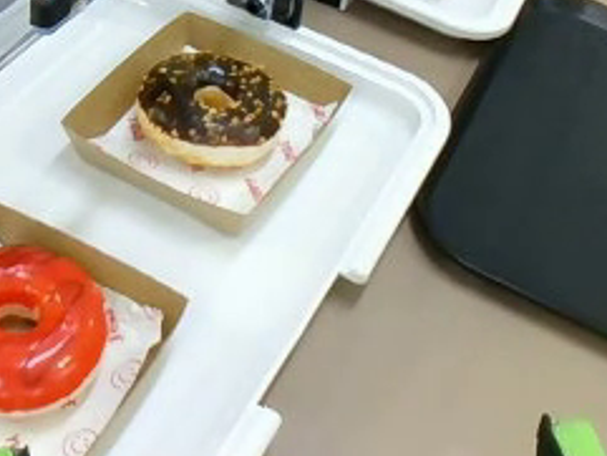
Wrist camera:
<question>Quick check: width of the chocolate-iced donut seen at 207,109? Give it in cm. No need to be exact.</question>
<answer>Approximately 9 cm.</answer>
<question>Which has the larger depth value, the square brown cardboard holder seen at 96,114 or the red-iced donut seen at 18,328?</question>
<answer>The square brown cardboard holder.</answer>
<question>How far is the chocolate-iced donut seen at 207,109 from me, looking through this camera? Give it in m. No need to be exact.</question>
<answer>Approximately 0.56 m.</answer>
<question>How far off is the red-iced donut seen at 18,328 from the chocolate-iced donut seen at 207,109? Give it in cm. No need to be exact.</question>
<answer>Approximately 19 cm.</answer>
